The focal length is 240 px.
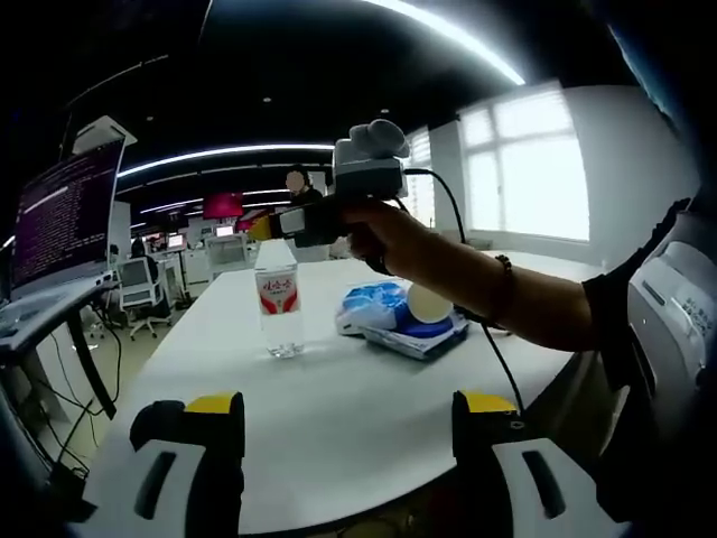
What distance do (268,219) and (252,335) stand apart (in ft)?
0.74

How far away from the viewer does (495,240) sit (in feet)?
7.99

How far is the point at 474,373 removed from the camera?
0.783ft

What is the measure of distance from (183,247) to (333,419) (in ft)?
12.69

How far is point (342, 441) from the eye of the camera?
164 mm

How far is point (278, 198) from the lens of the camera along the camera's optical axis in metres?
5.42

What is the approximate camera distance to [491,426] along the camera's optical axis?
0.222ft

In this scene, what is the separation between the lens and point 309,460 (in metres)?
0.14

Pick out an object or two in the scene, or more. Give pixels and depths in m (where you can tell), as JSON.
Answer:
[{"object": "blue-and-white packet", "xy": [380, 305]}, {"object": "clear water bottle", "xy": [277, 297]}, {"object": "white tabletop", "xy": [336, 415], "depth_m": 0.196}]

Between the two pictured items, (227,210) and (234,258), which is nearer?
(234,258)

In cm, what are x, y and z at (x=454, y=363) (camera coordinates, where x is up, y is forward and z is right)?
(-9.8, 26.7, 12.5)

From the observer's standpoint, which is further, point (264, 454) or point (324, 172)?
point (324, 172)

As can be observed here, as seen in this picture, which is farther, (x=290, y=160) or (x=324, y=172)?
(x=324, y=172)

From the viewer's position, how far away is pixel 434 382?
23.4 cm

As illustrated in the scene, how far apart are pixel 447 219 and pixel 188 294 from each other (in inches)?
166.66

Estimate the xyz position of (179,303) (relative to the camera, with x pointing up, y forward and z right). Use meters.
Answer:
(-0.291, 3.003, -2.739)

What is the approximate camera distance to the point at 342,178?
204mm

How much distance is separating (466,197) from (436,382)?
3.13 metres
